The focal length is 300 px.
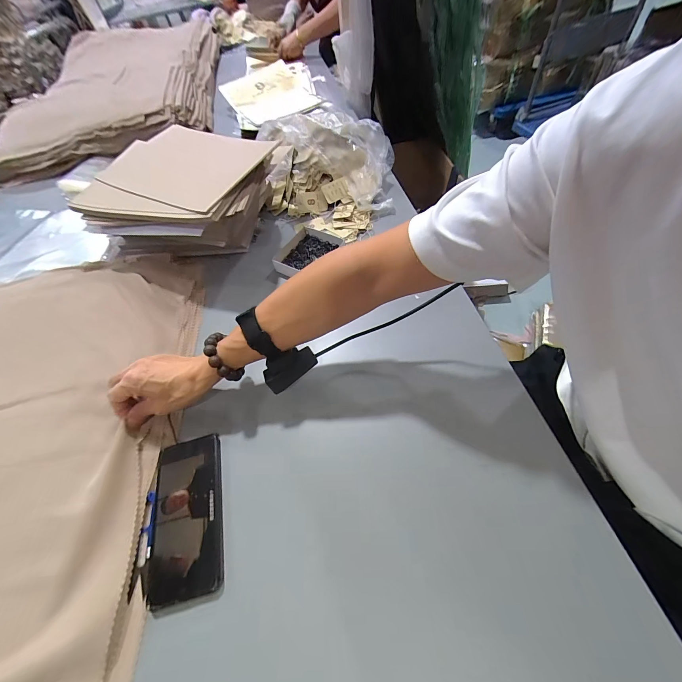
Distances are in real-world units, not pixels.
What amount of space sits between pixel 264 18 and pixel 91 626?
7.073 ft

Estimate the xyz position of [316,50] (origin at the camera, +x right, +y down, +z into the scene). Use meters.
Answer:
(-0.097, -1.161, 1.186)

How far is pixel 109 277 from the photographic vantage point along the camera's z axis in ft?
1.695

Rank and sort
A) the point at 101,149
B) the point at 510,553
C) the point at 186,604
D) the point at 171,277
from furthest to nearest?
the point at 101,149 > the point at 171,277 > the point at 510,553 > the point at 186,604

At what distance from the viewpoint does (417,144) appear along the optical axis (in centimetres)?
115.4

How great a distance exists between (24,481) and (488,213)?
55.8 centimetres

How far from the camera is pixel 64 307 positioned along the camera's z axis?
1.594ft

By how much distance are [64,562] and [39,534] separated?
42 millimetres

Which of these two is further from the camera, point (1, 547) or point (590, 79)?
point (590, 79)

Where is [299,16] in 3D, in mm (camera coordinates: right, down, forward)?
(-185, -1437, 1312)

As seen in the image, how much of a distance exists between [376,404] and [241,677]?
0.301m

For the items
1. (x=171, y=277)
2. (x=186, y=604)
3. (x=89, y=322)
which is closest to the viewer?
(x=186, y=604)

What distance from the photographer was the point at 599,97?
0.182m

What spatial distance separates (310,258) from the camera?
1.874 feet

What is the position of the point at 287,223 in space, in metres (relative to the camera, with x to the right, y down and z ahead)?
(-0.113, -0.248, 0.629)

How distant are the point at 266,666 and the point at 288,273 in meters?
0.511

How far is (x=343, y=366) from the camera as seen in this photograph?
43.3 centimetres

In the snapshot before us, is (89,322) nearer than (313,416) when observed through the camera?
No

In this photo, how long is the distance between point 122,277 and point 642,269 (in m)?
0.671

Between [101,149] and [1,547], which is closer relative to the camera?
[1,547]

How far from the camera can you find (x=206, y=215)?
44.0cm

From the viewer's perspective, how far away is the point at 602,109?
0.584 ft

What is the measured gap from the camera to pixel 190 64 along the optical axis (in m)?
1.023
